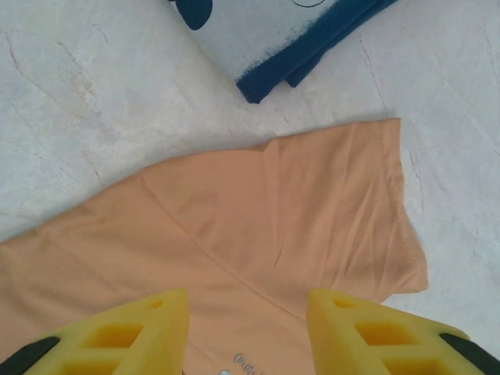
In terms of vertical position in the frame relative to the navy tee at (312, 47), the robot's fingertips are further down.
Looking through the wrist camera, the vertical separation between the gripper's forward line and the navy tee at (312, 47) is 68mm up.
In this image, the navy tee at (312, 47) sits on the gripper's right.
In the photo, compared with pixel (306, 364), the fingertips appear higher.
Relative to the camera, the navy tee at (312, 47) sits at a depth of 198mm.
